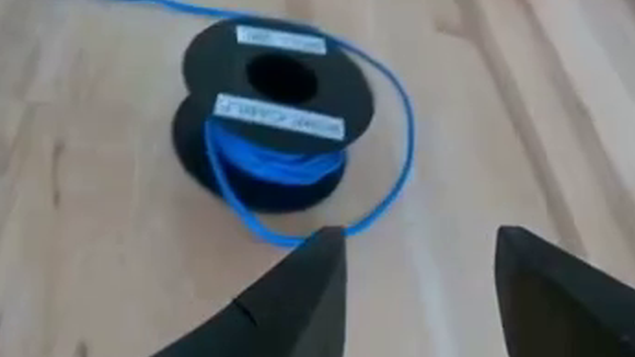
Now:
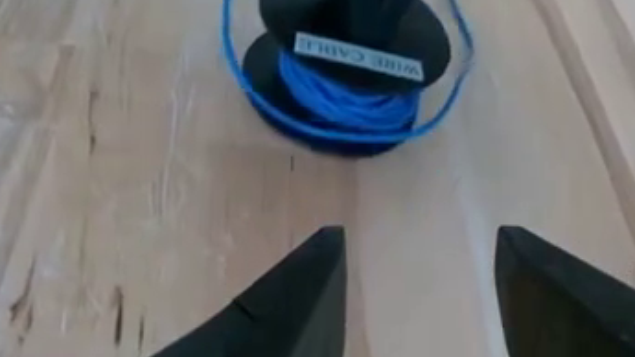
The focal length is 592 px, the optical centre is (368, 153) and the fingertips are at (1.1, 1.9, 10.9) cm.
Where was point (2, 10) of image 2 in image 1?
out of view
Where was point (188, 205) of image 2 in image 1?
[152, 255]
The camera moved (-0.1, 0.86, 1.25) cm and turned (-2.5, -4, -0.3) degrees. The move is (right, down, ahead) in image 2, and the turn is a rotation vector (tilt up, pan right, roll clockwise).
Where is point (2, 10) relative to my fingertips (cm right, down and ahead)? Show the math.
In image 1: out of view, so can't triangulate
Estimated depth ~ 20.0 cm
Right of the camera ~ -12.5 cm
Down from the camera ~ -4.9 cm
From the fingertips = (right, down, depth) - fingertips = (-12.5, -4.9, 20.0) - (1.1, 1.9, 10.9) = (-13.6, -6.8, 9.1) cm
Would the fingertips close on that exact spot? no
